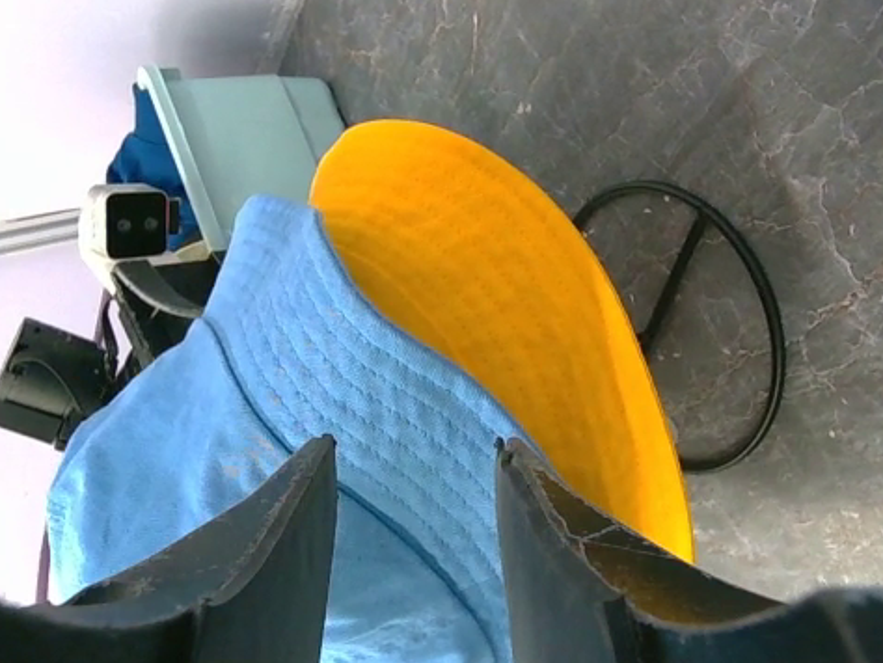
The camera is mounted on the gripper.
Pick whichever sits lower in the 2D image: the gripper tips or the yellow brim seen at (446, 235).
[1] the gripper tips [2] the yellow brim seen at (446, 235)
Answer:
[1] the gripper tips
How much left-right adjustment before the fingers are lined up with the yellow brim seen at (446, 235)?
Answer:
Right: 10 mm.
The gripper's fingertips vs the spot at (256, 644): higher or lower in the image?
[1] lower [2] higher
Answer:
[2] higher
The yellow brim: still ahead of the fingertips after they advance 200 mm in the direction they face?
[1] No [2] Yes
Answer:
[1] No
